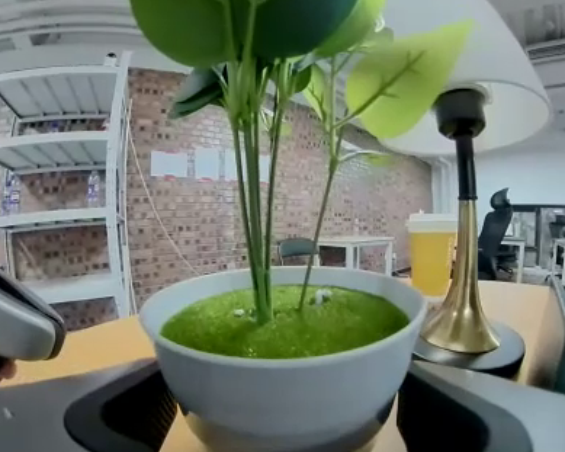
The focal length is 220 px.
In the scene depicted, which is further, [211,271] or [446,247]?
[211,271]

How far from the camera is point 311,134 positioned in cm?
256.4

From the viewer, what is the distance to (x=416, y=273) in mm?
349

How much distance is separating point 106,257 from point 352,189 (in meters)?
2.80

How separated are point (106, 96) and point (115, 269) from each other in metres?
1.20

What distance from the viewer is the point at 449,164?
3.83 meters

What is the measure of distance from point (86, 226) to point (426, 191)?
5355 millimetres

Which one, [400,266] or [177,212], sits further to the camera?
[400,266]

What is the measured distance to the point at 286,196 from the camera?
7.759 ft

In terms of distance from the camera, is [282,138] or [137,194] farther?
[282,138]

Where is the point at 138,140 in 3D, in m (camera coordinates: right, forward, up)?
(-1.157, 1.612, 0.724)

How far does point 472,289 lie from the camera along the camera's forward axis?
0.513ft

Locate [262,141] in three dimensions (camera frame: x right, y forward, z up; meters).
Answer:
(-0.205, 2.218, 0.855)

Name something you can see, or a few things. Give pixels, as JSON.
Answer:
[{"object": "potted plant", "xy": [285, 377]}]

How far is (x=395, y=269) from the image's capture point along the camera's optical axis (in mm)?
3483

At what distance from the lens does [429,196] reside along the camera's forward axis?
430.0cm

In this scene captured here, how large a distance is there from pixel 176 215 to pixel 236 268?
28.02 inches

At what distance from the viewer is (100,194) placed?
3.480 feet
